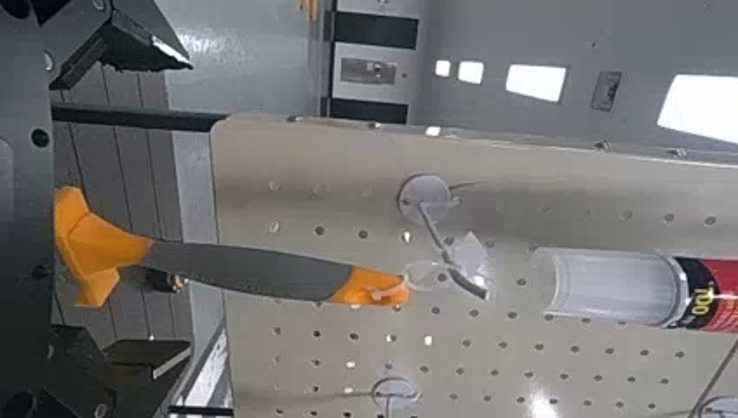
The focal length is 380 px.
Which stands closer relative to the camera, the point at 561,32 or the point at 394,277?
the point at 394,277

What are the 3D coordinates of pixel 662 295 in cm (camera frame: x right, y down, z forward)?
(12.3, 3.5, 15.8)

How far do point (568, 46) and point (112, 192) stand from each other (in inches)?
127.13

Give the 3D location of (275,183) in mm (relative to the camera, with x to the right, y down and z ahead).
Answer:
(-60, -19, 239)

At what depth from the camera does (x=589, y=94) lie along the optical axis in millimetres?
2553

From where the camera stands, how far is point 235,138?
0.226 meters

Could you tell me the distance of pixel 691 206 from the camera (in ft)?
0.810

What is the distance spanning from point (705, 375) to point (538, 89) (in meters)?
3.069

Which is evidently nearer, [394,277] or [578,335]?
[394,277]

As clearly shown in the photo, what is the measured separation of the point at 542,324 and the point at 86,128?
1.914ft

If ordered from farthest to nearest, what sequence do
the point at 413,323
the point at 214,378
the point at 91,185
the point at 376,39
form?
the point at 376,39
the point at 214,378
the point at 91,185
the point at 413,323

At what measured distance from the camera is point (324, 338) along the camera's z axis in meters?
0.288

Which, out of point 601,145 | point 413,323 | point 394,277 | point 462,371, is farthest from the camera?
point 462,371

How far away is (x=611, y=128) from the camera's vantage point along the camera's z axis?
233.2cm

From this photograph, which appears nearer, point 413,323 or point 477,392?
point 413,323

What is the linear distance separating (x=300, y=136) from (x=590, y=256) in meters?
0.165

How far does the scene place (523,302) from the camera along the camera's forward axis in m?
0.276

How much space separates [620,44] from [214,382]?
369.9 cm

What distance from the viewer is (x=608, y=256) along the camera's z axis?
164 mm

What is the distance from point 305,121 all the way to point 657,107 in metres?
2.611

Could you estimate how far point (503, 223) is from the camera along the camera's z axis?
0.250 meters

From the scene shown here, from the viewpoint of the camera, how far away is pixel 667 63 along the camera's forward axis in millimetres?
2150

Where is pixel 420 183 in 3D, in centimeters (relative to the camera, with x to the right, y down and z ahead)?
(3.1, -1.9, 23.7)
